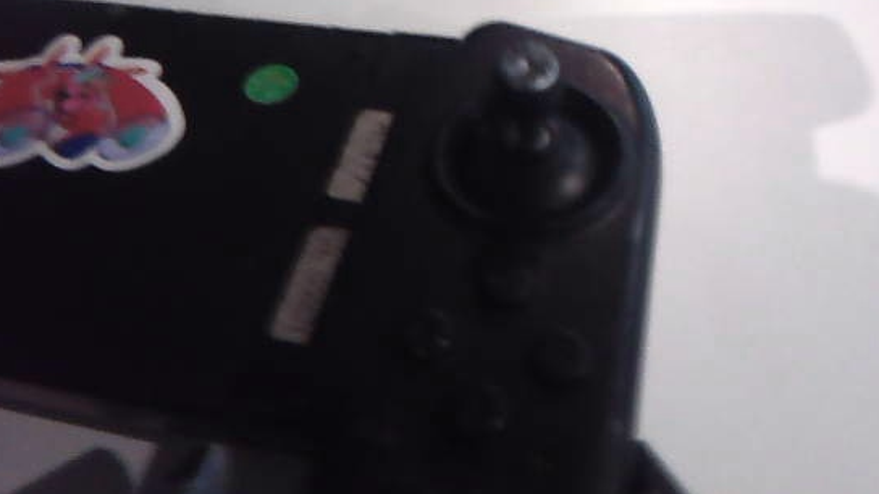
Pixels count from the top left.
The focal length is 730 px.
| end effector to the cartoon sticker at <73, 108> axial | 5.9 centimetres |
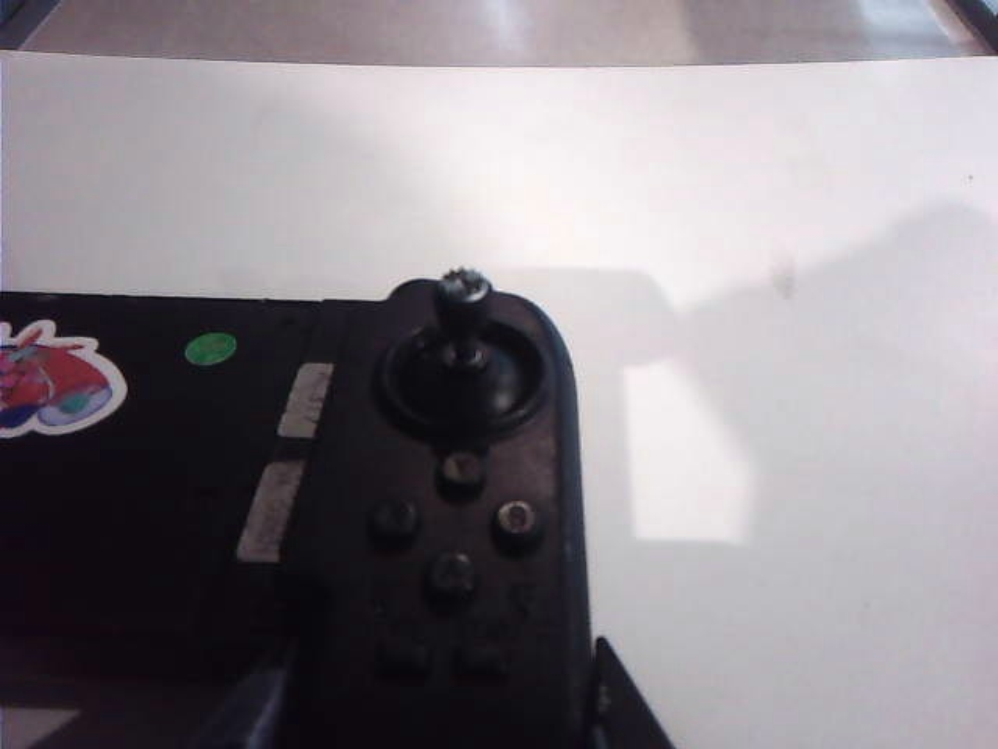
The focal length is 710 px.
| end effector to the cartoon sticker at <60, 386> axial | 5.5 centimetres |
